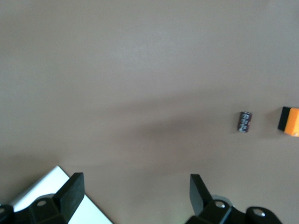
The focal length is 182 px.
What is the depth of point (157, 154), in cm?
60.2
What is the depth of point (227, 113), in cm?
57.0
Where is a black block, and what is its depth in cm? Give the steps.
Location: (245, 121)
Opposite edges: (242, 132), (246, 111)
Apparent span = sqrt((246 - 242)^2 + (132 - 111)^2) = 21 px
True span ≈ 6.5 cm
Distance from the camera = focal length * true span / apparent span = 182 * 6.5 / 21 = 56.3 cm
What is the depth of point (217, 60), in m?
0.535
